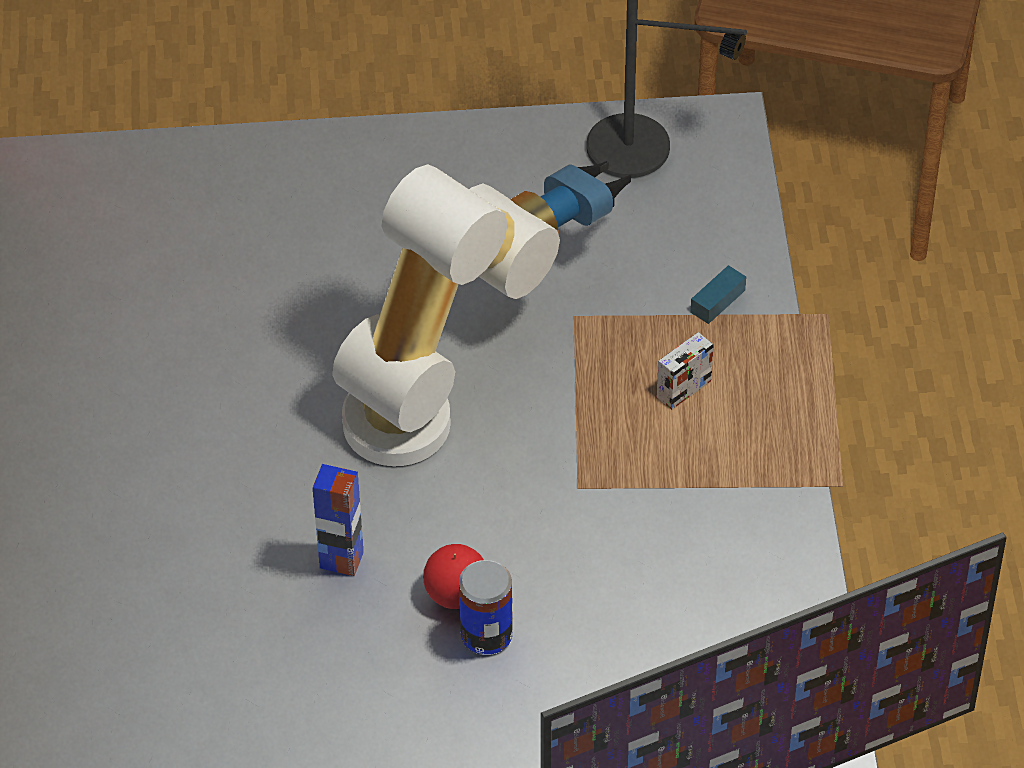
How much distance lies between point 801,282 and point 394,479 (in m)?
1.384

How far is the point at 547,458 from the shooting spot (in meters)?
4.335

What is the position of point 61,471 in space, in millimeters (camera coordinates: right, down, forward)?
(-597, 116, 4327)

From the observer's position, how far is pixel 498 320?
4486mm

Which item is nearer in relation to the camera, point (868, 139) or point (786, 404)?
point (786, 404)

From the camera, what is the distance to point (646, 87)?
5.792m

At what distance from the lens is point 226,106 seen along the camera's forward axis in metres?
5.771

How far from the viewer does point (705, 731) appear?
12.156 feet

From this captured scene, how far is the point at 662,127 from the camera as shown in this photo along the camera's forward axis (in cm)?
469.2

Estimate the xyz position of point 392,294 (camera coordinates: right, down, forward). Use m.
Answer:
(-0.154, -0.115, 4.206)

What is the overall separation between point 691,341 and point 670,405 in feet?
0.304

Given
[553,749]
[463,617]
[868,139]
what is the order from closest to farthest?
1. [553,749]
2. [463,617]
3. [868,139]

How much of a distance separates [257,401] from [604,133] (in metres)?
0.675

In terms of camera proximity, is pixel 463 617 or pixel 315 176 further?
pixel 315 176

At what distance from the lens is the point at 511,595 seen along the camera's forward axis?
13.374ft

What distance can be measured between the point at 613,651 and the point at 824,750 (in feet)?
1.245

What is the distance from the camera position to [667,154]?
466.3 centimetres
